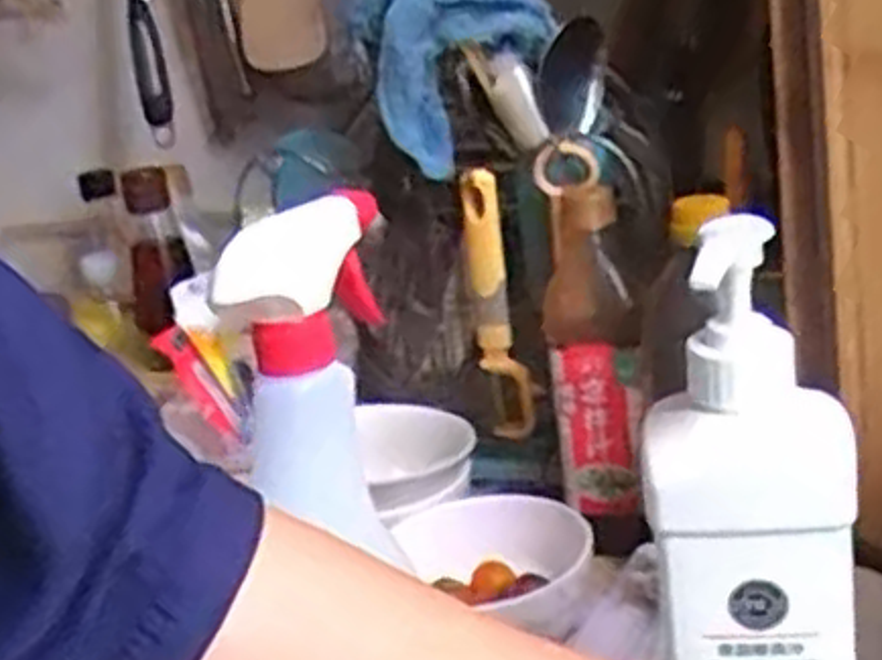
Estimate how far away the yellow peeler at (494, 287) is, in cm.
83.5
